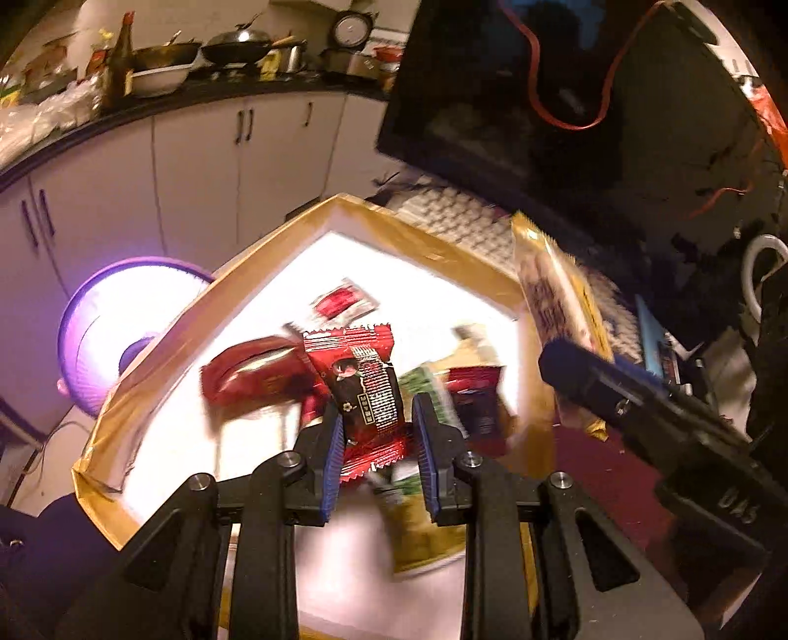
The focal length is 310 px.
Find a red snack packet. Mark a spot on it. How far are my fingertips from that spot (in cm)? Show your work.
Where the fingertips would meet: at (379, 402), depth: about 13.1 cm
Red snack packet: at (351, 358), depth: about 11.9 cm
Ahead = object depth - fingertip depth = 11.9 - 13.1 = -1.2 cm
Right of the fingertips: about -1.1 cm
Down from the fingertips: about -2.1 cm
Distance = sqrt(ahead^2 + right^2 + down^2) = sqrt((-1.2)^2 + (-1.1)^2 + (-2.1)^2) = 2.7 cm
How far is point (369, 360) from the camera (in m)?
0.121
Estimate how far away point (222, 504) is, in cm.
6.3
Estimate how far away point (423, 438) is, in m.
0.092
